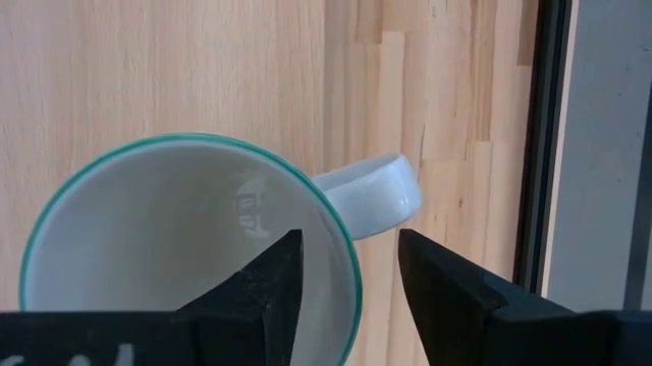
**Coming at the mug at x=114, y=234 from the side opposite the handle at x=370, y=188: is that the right or left in the camera image?
Options: left | right**
left

**With the camera looking straight north, which compass direction, west or east, leads from the mug at x=114, y=234 toward the handle at x=370, y=188?
Options: east | west**
east

